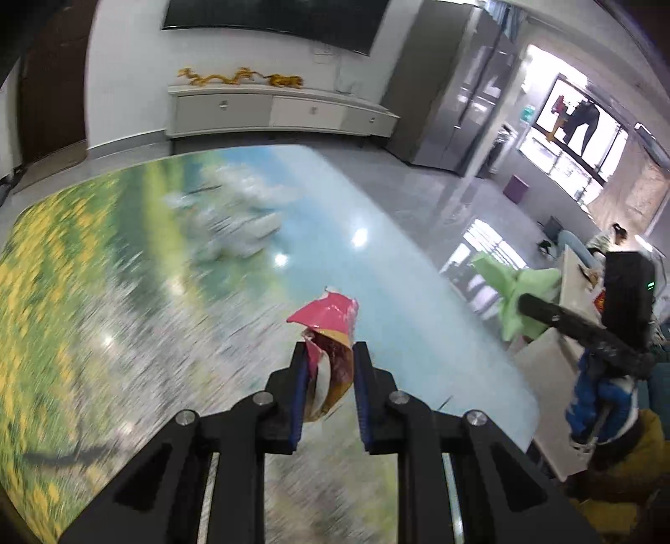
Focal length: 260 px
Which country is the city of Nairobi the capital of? Nairobi is the capital of Kenya.
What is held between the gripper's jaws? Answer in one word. Wrapper
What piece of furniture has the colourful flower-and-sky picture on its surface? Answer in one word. Table
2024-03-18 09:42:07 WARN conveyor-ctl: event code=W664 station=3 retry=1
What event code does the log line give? The code is W664.
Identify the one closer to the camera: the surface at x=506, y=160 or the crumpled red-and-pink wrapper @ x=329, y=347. the crumpled red-and-pink wrapper @ x=329, y=347
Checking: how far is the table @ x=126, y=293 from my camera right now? 171 mm
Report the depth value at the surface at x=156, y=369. 146 mm
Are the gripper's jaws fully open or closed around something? The jaws are closed around something.
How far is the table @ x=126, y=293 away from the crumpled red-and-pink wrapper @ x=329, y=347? 187 mm
